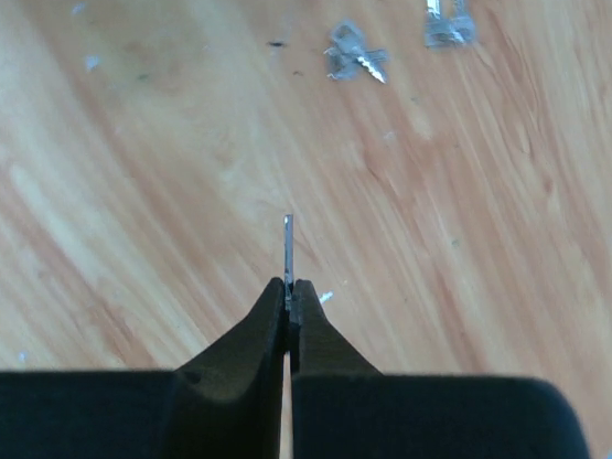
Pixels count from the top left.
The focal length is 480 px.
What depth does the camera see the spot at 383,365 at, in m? approx. 0.33 m
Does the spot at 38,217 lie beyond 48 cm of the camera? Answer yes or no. no
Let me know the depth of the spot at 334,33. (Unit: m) approx. 0.28 m
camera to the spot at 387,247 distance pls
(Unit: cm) approx. 32 cm
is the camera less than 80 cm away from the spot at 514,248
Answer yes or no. yes
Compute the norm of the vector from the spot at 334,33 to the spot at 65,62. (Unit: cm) approx. 15 cm
